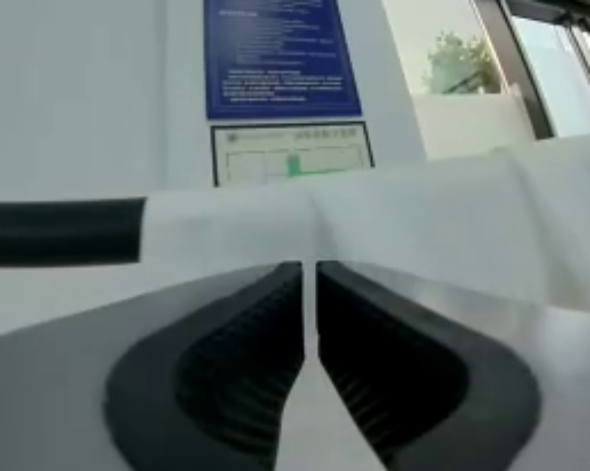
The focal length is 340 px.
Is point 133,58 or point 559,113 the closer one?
point 133,58

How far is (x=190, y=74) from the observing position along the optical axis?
1.760 feet

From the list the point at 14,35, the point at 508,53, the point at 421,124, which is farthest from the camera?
the point at 508,53

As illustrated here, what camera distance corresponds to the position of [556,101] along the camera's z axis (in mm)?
1359

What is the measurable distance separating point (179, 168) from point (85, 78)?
22.5cm

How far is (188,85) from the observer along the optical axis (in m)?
0.54

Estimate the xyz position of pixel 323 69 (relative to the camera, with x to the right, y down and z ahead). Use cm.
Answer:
(5.5, -31.5, 60.9)

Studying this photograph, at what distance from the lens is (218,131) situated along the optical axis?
1.807ft

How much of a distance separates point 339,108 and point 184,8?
14.15 inches

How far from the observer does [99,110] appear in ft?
1.63

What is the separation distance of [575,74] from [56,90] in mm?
2297

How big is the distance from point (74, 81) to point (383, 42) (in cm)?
62.8

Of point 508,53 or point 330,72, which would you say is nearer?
point 330,72

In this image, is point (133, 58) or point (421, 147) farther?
point (421, 147)

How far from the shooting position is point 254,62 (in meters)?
0.57

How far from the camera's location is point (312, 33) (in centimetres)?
60.4

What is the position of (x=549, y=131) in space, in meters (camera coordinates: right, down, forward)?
(1.059, -0.351, 1.189)

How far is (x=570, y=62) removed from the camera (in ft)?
4.79

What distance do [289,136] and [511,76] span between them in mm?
1275

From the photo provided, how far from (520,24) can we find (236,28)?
1665 millimetres

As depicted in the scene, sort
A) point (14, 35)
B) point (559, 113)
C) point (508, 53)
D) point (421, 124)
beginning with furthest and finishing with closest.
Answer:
point (559, 113)
point (508, 53)
point (421, 124)
point (14, 35)

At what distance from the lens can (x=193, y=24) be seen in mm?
536

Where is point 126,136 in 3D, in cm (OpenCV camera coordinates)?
(-27.1, -14.3, 51.0)
